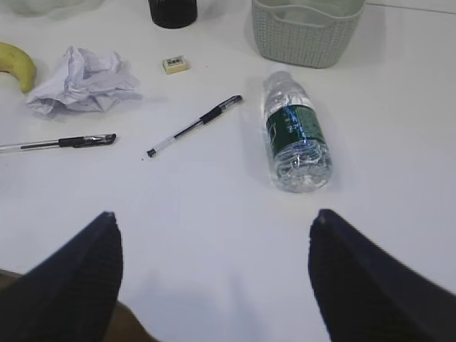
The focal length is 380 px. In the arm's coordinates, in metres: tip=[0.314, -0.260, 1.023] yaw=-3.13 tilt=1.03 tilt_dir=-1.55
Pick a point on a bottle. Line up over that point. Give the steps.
Bottle: at (301, 152)
Spot straight below the gripper: (215, 338)
Error right in the picture ≈ 0.089 m
Error up in the picture ≈ 0.160 m
Picture right, in the arm's axes = (cos(yaw), sin(yaw)) = (cos(-3.13), sin(-3.13)) = (-1.000, -0.012)
Picture up, in the arm's axes = (-sin(yaw), cos(yaw)) = (0.012, -1.000)
Move = error right × picture right + error up × picture up = 0.089 × (-1.000, -0.012) + 0.160 × (0.012, -1.000) = (-0.087, -0.161) m
Target = tip + move = (0.314, -0.260) + (-0.087, -0.161) = (0.227, -0.421) m
Length of the move = √((-0.087)² + (-0.161)²) = 0.183 m
Lined up before moving (within 0.02 m)? 0.183 ≥ 0.02, so no
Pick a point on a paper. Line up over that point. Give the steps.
Paper: at (88, 82)
Spot straight below the gripper: (215, 338)
Error right in the picture ≈ -0.147 m
Error up in the picture ≈ 0.271 m
Picture right, in the arm's axes = (cos(yaw), sin(yaw)) = (cos(-3.13), sin(-3.13)) = (-1.000, -0.012)
Picture up, in the arm's axes = (-sin(yaw), cos(yaw)) = (0.012, -1.000)
Move = error right × picture right + error up × picture up = -0.147 × (-1.000, -0.012) + 0.271 × (0.012, -1.000) = (0.150, -0.269) m
Target = tip + move = (0.314, -0.260) + (0.150, -0.269) = (0.464, -0.529) m
Length of the move = √(0.150² + (-0.269)²) = 0.308 m
Lined up before moving (within 0.02 m)? 0.308 ≥ 0.02, so no
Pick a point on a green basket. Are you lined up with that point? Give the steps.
Green basket: at (305, 10)
Spot straight below the gripper: (215, 338)
Error right in the picture ≈ 0.120 m
Error up in the picture ≈ 0.361 m
Picture right, in the arm's axes = (cos(yaw), sin(yaw)) = (cos(-3.13), sin(-3.13)) = (-1.000, -0.012)
Picture up, in the arm's axes = (-sin(yaw), cos(yaw)) = (0.012, -1.000)
Move = error right × picture right + error up × picture up = 0.120 × (-1.000, -0.012) + 0.361 × (0.012, -1.000) = (-0.116, -0.362) m
Target = tip + move = (0.314, -0.260) + (-0.116, -0.362) = (0.198, -0.622) m
Length of the move = √((-0.116)² + (-0.362)²) = 0.380 m
Lined up (within 0.02 m)? 0.380 ≥ 0.02, so no
